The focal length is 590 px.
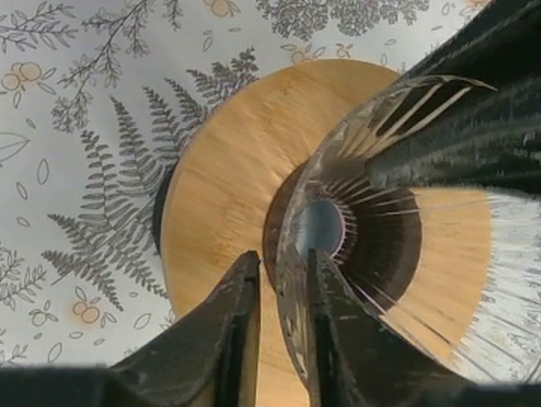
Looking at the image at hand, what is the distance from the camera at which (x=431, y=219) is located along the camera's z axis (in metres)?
0.20

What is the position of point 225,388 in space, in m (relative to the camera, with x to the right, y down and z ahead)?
(-0.006, 0.024, 0.079)

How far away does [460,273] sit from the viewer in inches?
8.19

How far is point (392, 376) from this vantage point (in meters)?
0.07

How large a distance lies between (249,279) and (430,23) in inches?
11.83

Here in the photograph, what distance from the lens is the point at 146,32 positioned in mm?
310

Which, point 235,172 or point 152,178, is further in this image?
point 152,178

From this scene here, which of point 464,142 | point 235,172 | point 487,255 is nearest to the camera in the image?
point 464,142

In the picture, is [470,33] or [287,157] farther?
[287,157]

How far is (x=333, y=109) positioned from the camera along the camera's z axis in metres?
0.19

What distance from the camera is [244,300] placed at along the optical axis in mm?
112

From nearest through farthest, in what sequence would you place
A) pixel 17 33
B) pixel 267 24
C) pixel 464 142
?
pixel 464 142, pixel 17 33, pixel 267 24

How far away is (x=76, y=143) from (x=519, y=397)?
293mm

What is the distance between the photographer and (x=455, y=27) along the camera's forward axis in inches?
14.99

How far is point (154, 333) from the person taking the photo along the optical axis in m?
0.32

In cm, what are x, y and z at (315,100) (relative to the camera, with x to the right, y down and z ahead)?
(1.5, -3.3, 18.9)

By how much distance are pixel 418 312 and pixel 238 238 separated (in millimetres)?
72

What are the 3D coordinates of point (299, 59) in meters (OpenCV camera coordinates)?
(0.017, -0.084, 0.342)

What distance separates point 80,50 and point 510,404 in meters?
0.30

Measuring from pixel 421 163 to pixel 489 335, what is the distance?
9.2 cm

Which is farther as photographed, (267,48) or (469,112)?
(267,48)

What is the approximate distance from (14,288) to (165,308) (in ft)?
0.25

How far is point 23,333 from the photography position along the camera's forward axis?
29.5cm
